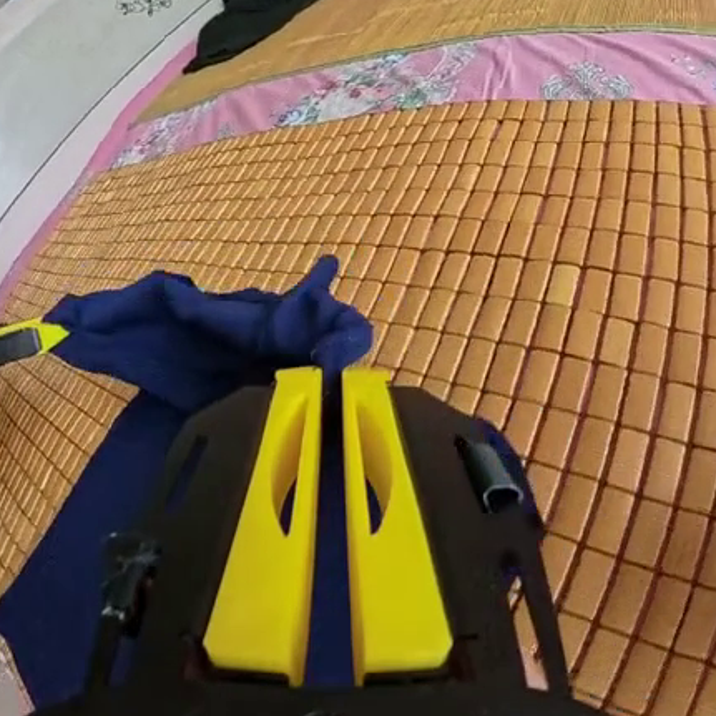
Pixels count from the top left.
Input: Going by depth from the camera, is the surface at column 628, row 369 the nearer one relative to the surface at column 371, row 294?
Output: yep
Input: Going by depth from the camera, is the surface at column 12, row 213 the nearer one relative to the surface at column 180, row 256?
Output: nope
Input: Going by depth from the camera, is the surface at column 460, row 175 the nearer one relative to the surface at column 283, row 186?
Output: yep
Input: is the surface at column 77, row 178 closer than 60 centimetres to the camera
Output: nope
